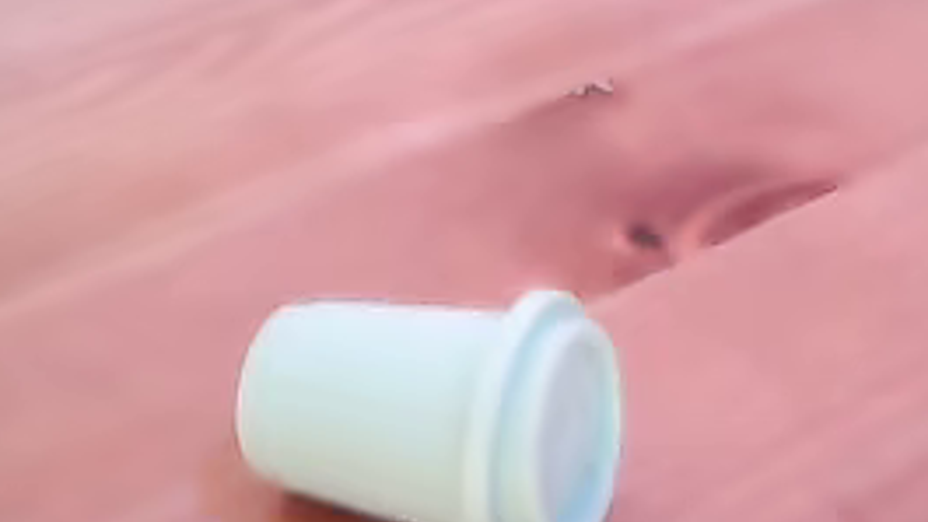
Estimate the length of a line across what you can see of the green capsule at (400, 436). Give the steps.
True size ≈ 5.0 cm
Endpoints: (239, 436), (621, 436)
Size in pixels = 621 - 239 = 382 px
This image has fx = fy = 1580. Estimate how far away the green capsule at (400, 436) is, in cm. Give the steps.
Depth = focal length · true size / size in pixels = 1580 · 5.0 / 382 = 20.7 cm
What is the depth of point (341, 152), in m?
0.268
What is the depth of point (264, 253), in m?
0.249
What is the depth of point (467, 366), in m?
0.195
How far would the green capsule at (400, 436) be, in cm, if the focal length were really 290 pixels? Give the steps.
Depth = focal length · true size / size in pixels = 290 · 5.0 / 382 = 3.8 cm
